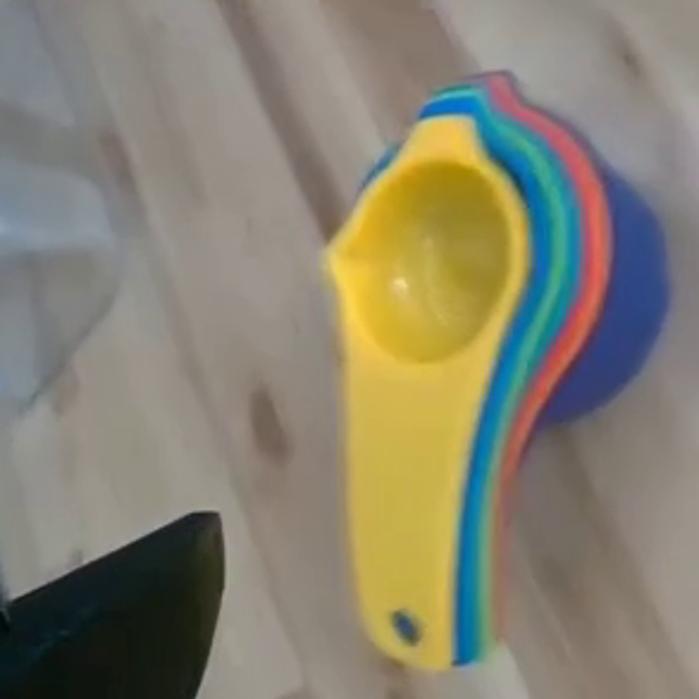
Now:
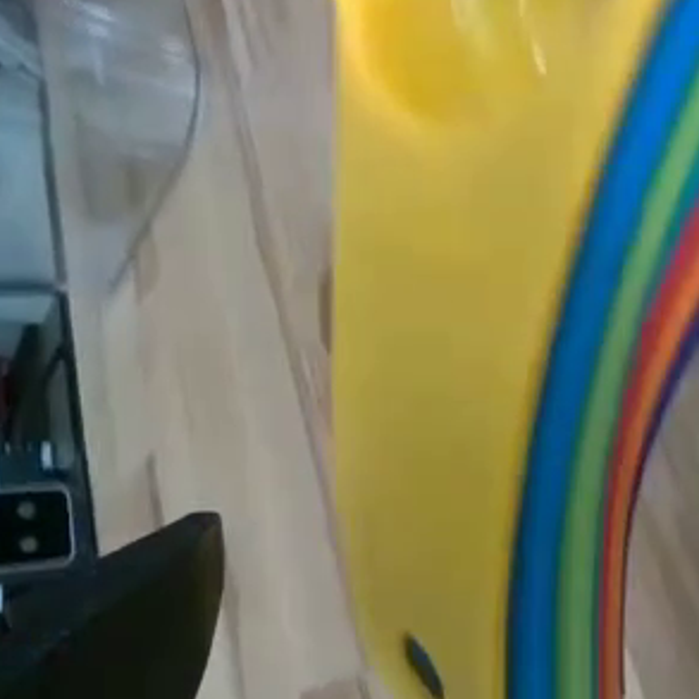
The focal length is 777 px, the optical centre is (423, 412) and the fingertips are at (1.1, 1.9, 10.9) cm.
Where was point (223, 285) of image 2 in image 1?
[155, 407]
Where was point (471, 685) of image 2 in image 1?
[435, 627]
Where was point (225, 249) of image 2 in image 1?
[156, 379]
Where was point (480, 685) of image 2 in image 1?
[440, 627]
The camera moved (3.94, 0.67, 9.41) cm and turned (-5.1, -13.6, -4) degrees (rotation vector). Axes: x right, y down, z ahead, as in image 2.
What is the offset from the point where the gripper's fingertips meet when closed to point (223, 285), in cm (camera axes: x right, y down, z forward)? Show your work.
Match in image 1: (155, 407)
Lens distortion: small
With the camera's turn undone = (155, 407) rotated by (5.1, 13.6, 4) degrees = (352, 328)
Parallax in x = 352 - 223 = 129 px
Pixels from centre = 352 - 423 = -71 px
Depth = (focal length · move right - pixels from centre · move ahead) / parallax = (777 · 3.94 - (-71) · 9.41) / 129 = (3061.38 - (-668.11)) / 129 = 3729.49 / 129 = 28.9 cm
Right of the camera = (x - centre x) · depth / focal length = (223 - 423) · 28.9 / 777 = -7.4 cm
Down from the camera = (y - centre y) · depth / focal length = (285 - 412) · 28.9 / 777 = -4.7 cm
Offset = (right, down, depth) - fingertips = (-7.4, -4.7, 28.9) - (1.1, 1.9, 10.9) = (-8.5, -6.6, 18.0) cm
Between the fingers? no
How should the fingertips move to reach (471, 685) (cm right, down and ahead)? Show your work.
Match in image 1: (435, 627)
Lens distortion: small
With the camera's turn undone = (435, 627) rotated by (5.1, 13.6, 4) degrees = (608, 566)
Parallax in x = 608 - 471 = 137 px
Pixels from centre = 608 - 423 = 185 px
Depth = (focal length · move right - pixels from centre · move ahead) / parallax = (777 · 3.94 - 185 · 9.41) / 137 = (3061.38 - 1740.85) / 137 = 1320.53 / 137 = 9.6 cm
Right of the camera = (x - centre x) · depth / focal length = (471 - 423) · 9.6 / 777 = 0.6 cm
Down from the camera = (y - centre y) · depth / focal length = (685 - 412) · 9.6 / 777 = 3.4 cm
Offset = (right, down, depth) - fingertips = (0.6, 3.4, 9.6) - (1.1, 1.9, 10.9) = (-0.5, 1.5, -1.3) cm
Between the fingers? maybe
